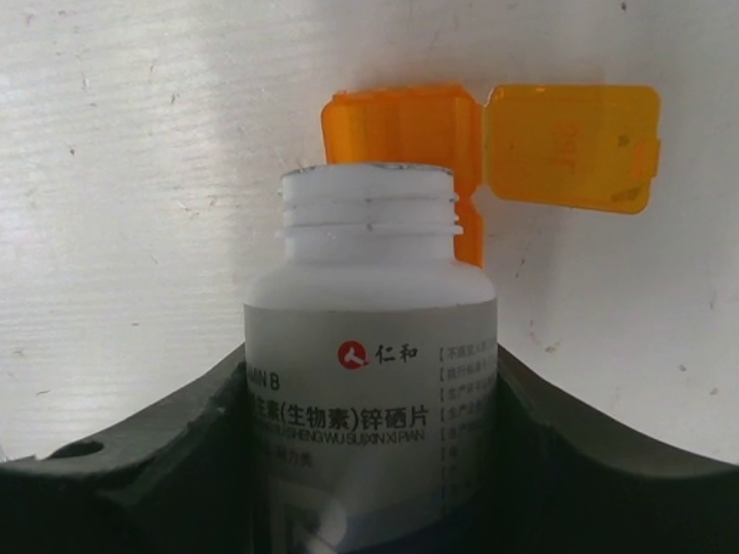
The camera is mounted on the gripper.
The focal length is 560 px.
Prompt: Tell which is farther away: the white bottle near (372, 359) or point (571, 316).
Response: point (571, 316)

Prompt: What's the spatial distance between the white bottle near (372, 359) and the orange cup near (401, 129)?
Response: about 6.8 cm

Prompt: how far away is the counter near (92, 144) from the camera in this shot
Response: about 16.6 cm

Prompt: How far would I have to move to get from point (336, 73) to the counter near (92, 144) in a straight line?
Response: about 7.6 cm

